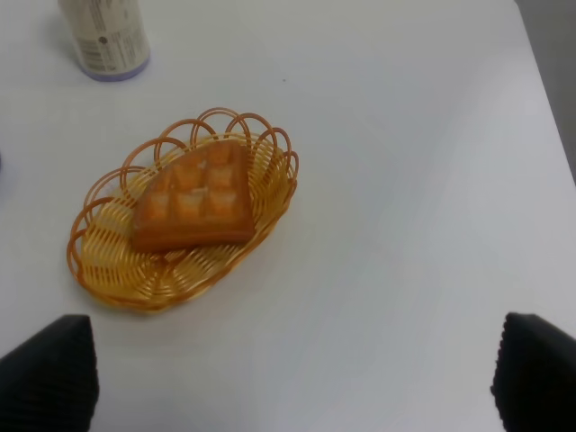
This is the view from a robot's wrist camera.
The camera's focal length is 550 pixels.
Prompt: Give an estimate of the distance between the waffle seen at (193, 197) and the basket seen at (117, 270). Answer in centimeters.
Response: Close to 7.3 cm.

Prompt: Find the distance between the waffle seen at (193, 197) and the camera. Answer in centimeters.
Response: Close to 37.3 cm.

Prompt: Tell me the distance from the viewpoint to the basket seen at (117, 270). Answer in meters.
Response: That's 0.378 m.

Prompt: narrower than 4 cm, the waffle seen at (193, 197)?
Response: nope

